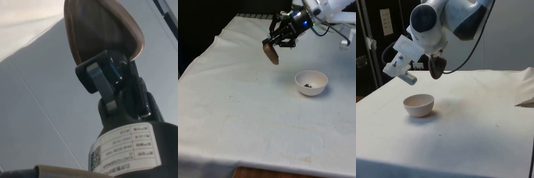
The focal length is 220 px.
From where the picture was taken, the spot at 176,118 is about 122.6cm away.
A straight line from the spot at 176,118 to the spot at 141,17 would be 56.8cm long.
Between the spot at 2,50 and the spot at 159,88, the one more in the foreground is the spot at 2,50.
